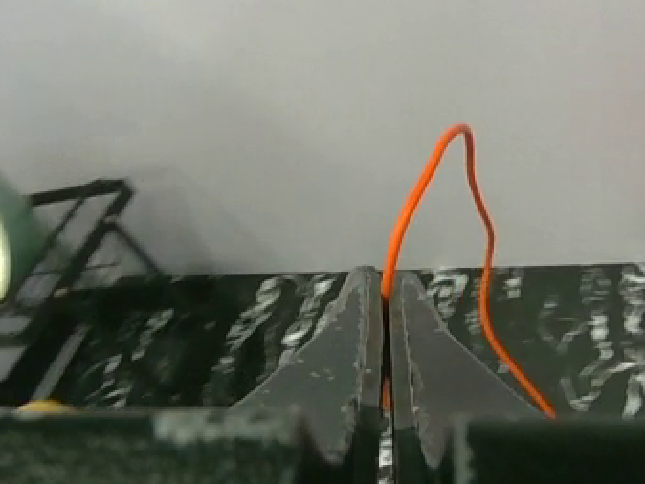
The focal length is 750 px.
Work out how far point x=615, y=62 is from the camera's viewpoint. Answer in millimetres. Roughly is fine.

597 millimeters

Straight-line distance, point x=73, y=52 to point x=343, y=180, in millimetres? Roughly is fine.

307 millimeters

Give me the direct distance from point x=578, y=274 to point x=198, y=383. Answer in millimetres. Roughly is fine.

457 millimeters

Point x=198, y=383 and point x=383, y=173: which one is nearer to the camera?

Point x=383, y=173

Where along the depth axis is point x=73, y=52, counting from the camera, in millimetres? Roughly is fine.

781 millimeters

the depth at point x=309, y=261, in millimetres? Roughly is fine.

950 millimeters

